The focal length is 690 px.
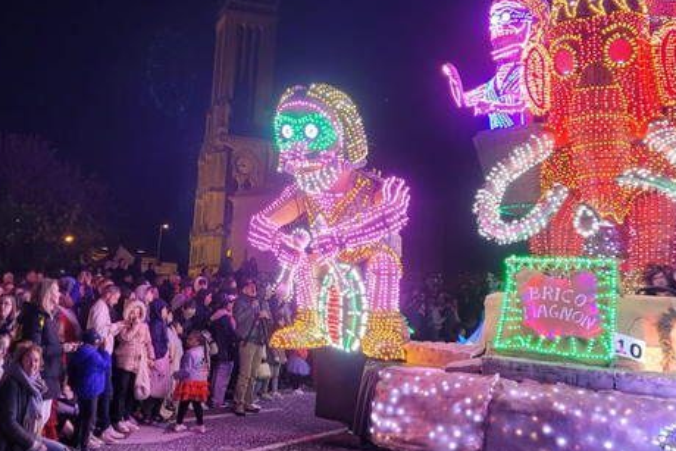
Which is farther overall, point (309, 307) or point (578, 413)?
point (309, 307)

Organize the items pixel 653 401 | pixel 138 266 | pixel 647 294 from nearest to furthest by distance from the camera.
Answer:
pixel 653 401 → pixel 647 294 → pixel 138 266

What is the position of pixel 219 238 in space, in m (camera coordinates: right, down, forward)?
(-8.50, 0.94, 49.43)

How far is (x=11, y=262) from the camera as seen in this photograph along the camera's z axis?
25.6 m

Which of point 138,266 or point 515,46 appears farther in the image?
point 138,266

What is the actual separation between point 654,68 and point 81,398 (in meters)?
7.15

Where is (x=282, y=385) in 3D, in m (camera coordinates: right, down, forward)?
(-1.02, 2.96, 12.88)

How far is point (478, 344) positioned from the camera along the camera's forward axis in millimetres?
8781

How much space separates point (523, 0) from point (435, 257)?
24.0 meters

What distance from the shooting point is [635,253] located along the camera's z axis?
8.12 m

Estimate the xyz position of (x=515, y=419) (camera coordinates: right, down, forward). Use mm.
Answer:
(1482, 1623, 5883)

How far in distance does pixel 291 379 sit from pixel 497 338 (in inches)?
259

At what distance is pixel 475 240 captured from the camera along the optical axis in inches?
1196

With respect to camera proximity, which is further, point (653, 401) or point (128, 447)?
point (128, 447)

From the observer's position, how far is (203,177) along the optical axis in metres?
53.2

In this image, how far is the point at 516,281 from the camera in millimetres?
6972

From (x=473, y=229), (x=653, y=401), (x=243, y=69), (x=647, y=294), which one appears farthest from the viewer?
(x=243, y=69)

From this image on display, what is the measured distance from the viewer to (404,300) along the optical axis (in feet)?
53.6

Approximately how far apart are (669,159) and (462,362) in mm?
3174

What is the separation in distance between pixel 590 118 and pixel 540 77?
0.88 metres

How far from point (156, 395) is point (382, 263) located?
3.52 meters

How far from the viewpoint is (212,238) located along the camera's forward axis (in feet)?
164

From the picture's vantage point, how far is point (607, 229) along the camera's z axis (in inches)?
312
